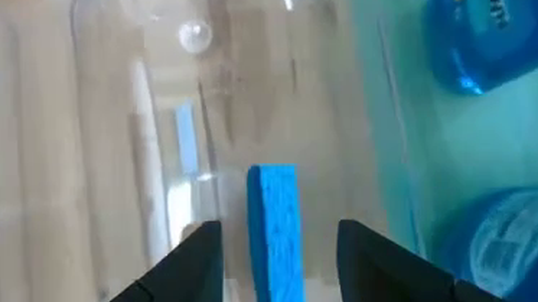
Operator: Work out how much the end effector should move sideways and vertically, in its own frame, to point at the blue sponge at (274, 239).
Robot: 1 millimeter to the left, then 23 millimeters down
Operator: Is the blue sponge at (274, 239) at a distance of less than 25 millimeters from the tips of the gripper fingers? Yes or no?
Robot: no
